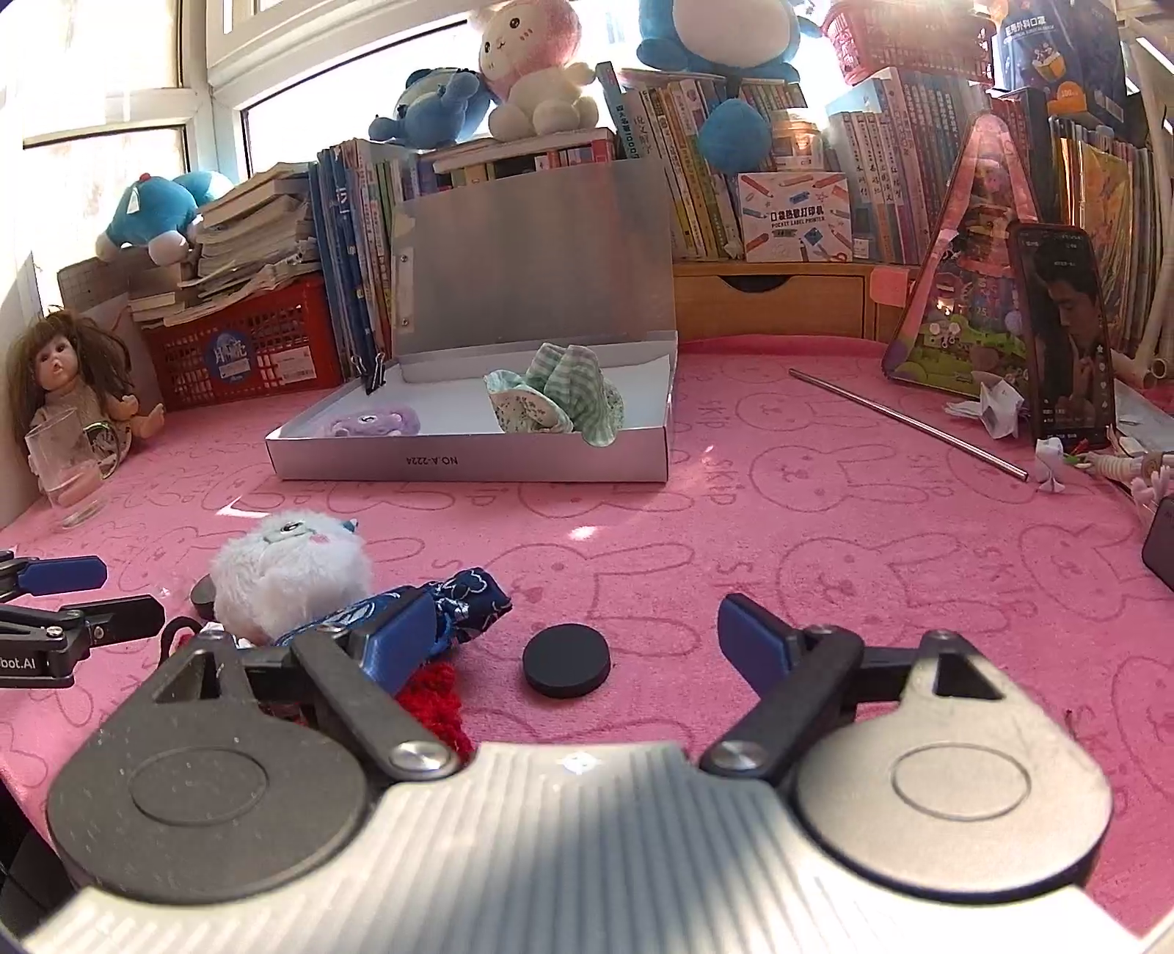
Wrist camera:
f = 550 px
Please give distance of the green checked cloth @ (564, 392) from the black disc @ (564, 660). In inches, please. 6.8 in
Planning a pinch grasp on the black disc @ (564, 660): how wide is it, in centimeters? 3.3 cm
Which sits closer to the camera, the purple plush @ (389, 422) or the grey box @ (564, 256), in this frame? The purple plush
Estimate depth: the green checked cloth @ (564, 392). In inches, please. 12.7 in
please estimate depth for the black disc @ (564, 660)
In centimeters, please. 19.4 cm
